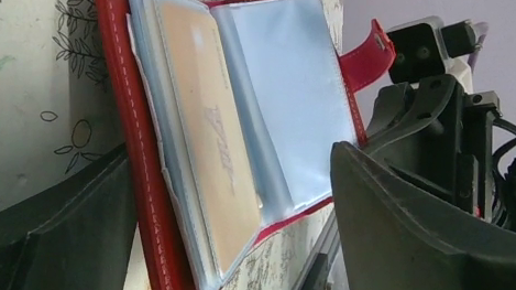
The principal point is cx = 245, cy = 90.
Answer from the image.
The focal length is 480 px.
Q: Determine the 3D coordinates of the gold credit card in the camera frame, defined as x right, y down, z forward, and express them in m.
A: (-0.012, 0.009, 0.160)
